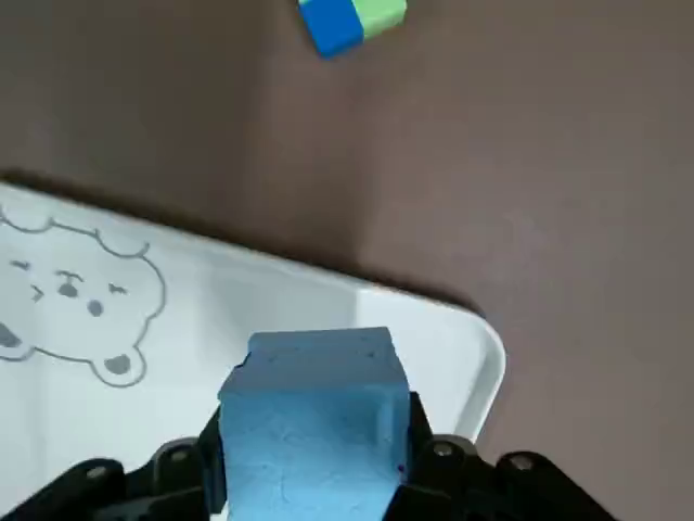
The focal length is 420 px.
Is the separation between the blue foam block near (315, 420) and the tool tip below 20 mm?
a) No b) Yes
a
